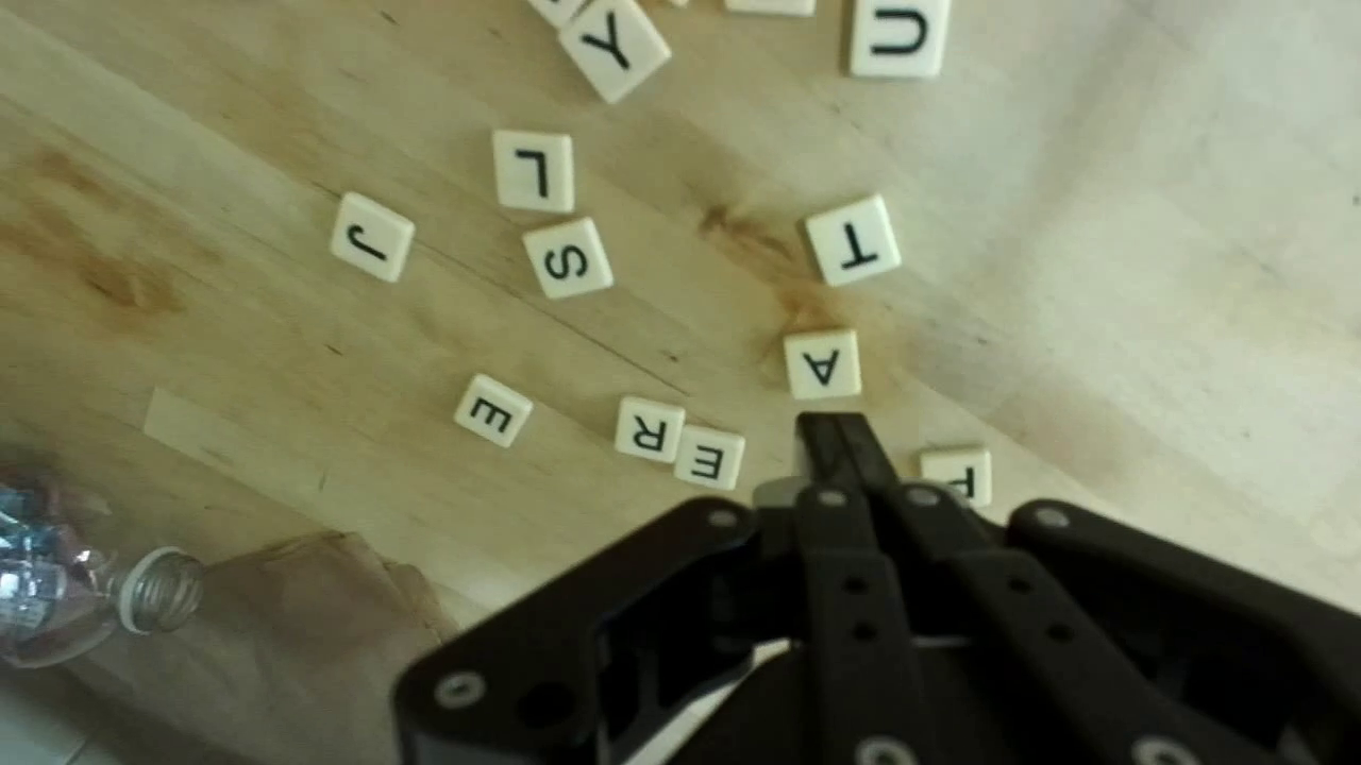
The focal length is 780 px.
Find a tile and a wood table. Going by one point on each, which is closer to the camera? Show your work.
Tile: at (824, 364), depth ≈ 20.8 cm
Wood table: at (212, 352), depth ≈ 23.8 cm
Comparison: 20.8 < 23.8
Closer to the camera: tile
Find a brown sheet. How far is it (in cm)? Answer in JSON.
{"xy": [309, 627], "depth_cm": 29.8}
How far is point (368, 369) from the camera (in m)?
0.23
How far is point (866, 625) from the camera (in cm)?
8.9
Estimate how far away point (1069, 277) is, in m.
0.19
